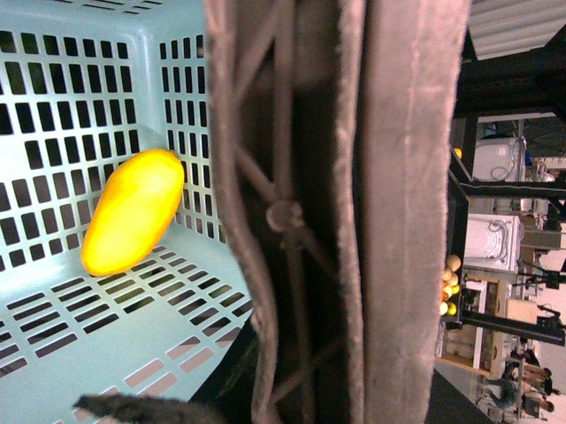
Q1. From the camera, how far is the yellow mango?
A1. Approx. 28.6cm.

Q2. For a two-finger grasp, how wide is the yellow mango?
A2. Approx. 5.8cm.

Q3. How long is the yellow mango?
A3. Approx. 11.5cm.

